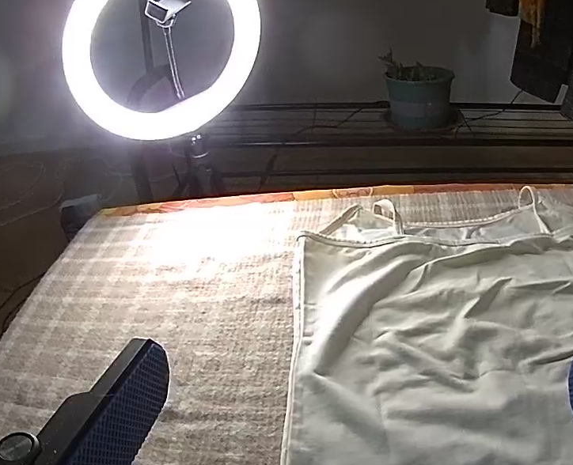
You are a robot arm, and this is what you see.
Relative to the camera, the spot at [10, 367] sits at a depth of 44 centimetres.
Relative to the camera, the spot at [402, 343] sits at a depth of 39 centimetres.
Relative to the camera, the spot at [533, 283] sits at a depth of 42 centimetres.
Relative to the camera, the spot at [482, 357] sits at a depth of 37 centimetres.
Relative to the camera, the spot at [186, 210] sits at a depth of 65 centimetres.
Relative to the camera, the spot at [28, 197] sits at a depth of 149 centimetres.
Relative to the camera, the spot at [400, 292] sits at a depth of 45 centimetres.
